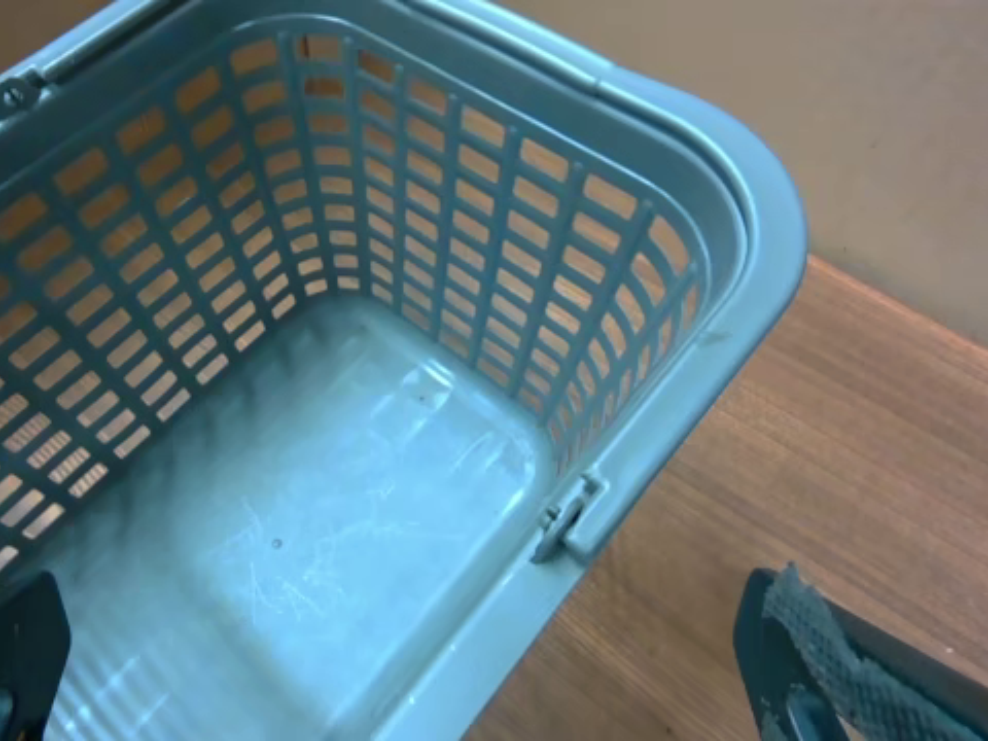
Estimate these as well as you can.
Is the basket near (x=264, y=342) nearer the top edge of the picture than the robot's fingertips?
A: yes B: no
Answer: A
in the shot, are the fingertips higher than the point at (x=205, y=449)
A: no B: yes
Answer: A
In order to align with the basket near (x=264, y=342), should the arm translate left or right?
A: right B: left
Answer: B
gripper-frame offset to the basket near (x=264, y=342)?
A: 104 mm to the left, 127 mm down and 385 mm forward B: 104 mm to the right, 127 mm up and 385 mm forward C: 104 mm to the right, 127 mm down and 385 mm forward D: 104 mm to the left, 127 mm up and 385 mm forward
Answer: A
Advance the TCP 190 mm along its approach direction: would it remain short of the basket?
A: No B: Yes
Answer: B
